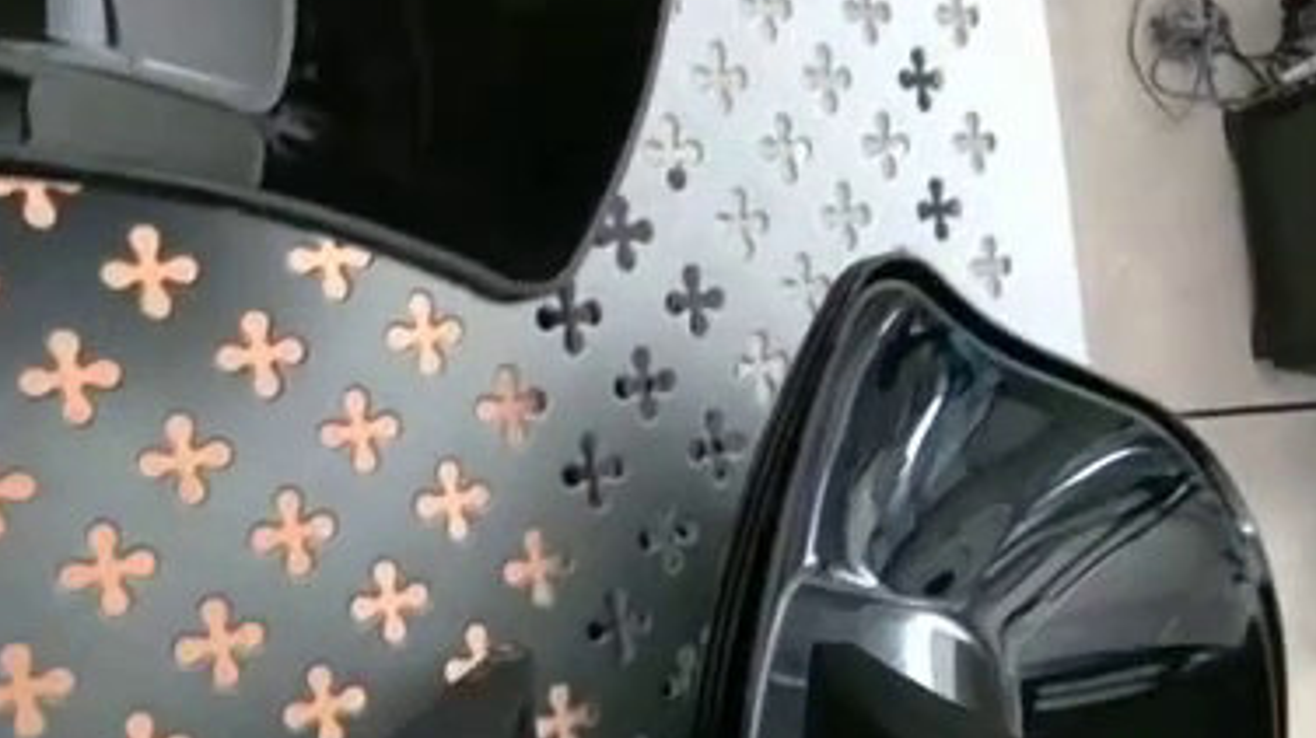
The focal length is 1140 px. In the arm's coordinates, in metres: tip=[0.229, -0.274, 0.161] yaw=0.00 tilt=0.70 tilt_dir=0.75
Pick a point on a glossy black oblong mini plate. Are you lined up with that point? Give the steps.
Glossy black oblong mini plate: at (330, 40)
Spot straight below the gripper: (601, 684)
Gap right in the picture ≈ -0.036 m
Gap up in the picture ≈ 0.054 m
Picture right, in the arm's axes = (cos(yaw), sin(yaw)) = (cos(0.00), sin(0.00)) = (1.000, 0.000)
Picture up, in the arm's axes = (-sin(yaw), cos(yaw)) = (0.000, 1.000)
Move = gap right × picture right + gap up × picture up = -0.036 × (1.000, 0.000) + 0.054 × (0.000, 1.000) = (-0.036, 0.054) m
Goal = tip + move = (0.229, -0.274) + (-0.036, 0.054) = (0.193, -0.220) m
Distance to move = √((-0.036)² + 0.054²) = 0.065 m
Lined up (within 0.02 m)? 0.065 ≥ 0.02, so no
